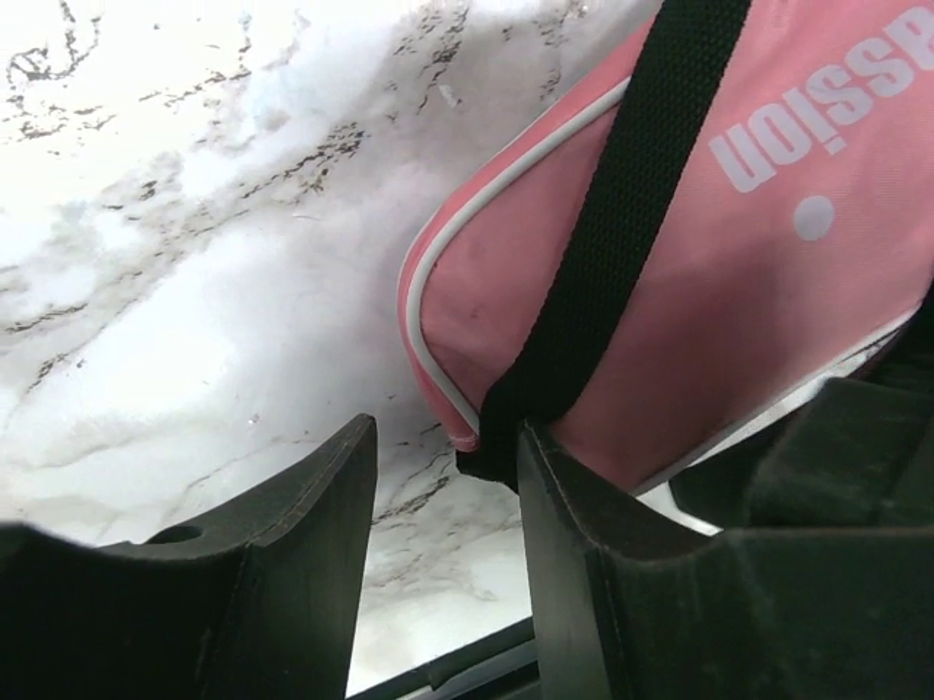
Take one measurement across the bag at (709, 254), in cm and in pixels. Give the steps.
Real size ≈ 9.3 cm
Endpoints: (591, 73), (795, 386)
Size in pixels = √((795 − 591)² + (386 − 73)²) = 374 px
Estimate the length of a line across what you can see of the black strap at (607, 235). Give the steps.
Real size ≈ 1.7 cm
Endpoints: (576, 222), (648, 254)
Size in pixels = √((648 − 576)² + (254 − 222)²) = 79 px
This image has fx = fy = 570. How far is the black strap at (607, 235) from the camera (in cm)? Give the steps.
Distance from the camera = focal length × real size / size in pixels = 570 × 1.7 / 79 = 12.3 cm
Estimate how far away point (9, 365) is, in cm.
13.2
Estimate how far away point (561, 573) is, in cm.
7.1
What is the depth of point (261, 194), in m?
0.132
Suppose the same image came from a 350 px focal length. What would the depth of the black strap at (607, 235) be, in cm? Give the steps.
Distance from the camera = focal length × real size / size in pixels = 350 × 1.7 / 79 = 7.5 cm
